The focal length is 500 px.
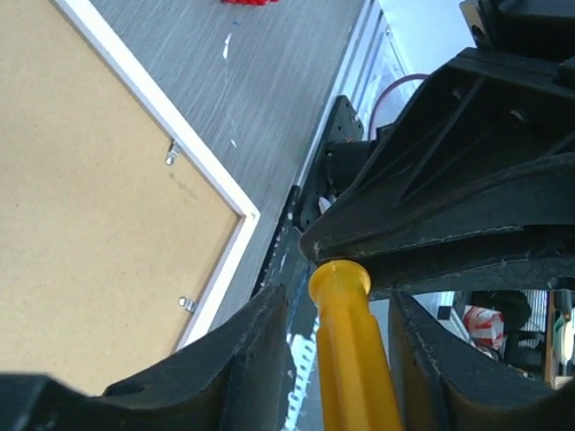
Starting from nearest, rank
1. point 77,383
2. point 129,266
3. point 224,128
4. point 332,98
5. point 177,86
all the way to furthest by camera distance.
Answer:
point 77,383
point 129,266
point 177,86
point 224,128
point 332,98

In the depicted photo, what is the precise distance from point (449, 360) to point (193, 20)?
419 millimetres

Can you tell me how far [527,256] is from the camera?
0.420 feet

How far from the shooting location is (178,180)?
1.365ft

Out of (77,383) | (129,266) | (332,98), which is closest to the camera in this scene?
(77,383)

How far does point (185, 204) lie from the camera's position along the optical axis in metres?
0.422

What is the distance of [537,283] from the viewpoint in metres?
0.135

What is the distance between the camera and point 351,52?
2.224ft

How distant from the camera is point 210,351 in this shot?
91 mm

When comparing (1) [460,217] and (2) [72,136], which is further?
(2) [72,136]

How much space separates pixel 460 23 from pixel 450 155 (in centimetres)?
68.0

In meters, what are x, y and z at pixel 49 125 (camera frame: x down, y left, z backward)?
(-0.056, 0.146, -0.327)

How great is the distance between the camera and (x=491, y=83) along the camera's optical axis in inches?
5.32

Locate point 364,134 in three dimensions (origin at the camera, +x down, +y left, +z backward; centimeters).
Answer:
(-11.5, -11.1, -70.4)

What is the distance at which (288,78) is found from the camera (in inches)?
21.87

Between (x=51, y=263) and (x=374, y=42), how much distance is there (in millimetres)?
576

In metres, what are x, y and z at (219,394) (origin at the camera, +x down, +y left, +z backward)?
(0.026, 0.009, -0.071)

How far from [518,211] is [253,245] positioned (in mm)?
389

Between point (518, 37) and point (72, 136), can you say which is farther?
point (72, 136)

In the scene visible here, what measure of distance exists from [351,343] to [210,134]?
14.03 inches

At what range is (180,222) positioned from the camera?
16.39 inches

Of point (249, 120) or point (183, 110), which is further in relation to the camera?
point (249, 120)

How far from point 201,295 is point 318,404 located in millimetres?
235
